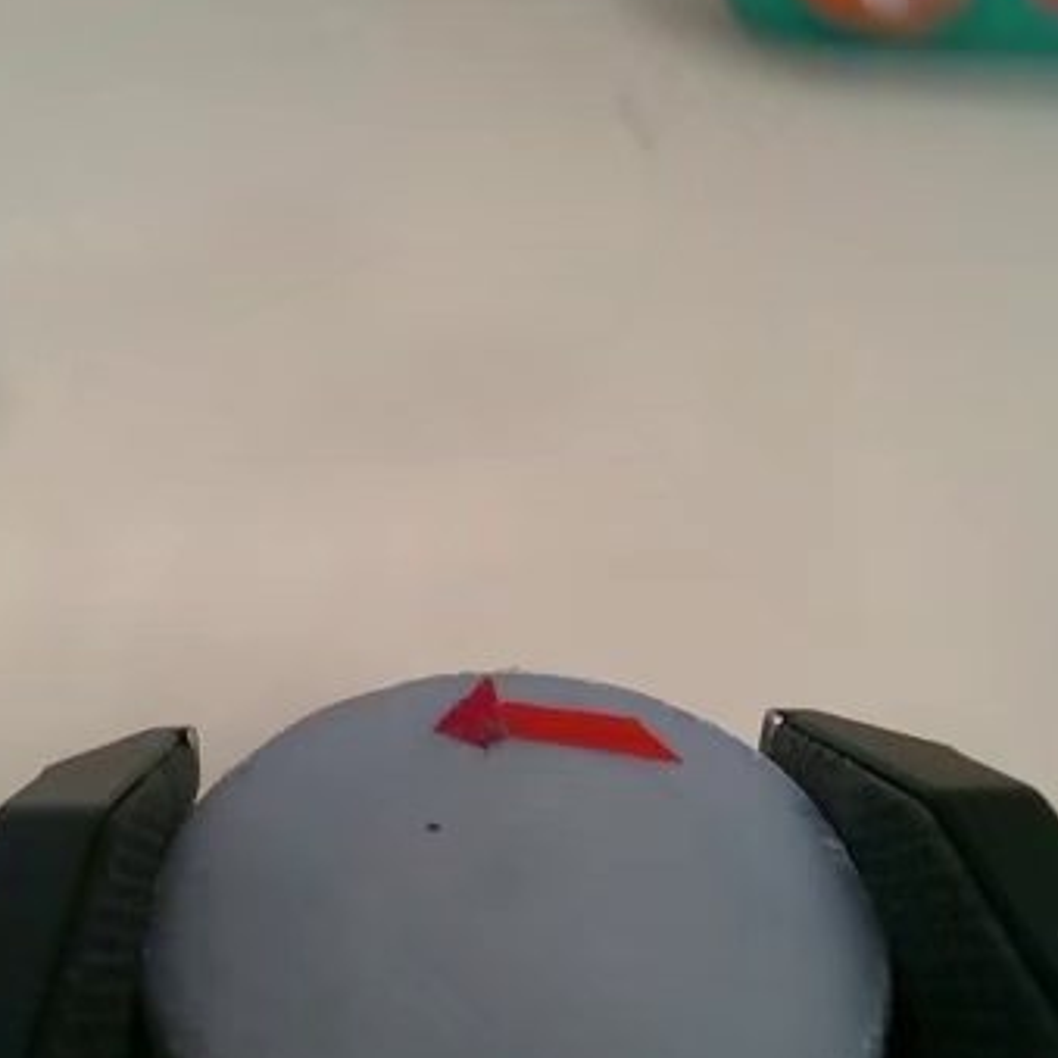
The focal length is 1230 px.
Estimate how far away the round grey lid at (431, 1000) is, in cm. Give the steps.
True span: about 4.5 cm
Endpoints: (148, 1000), (884, 1000)
Span in the image = 884 - 148 = 736 px
Depth = focal length * true span / span in the image = 1230 * 4.5 / 736 = 7.5 cm
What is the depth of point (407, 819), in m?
0.079
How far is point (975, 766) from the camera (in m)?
0.079
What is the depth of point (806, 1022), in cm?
7.2
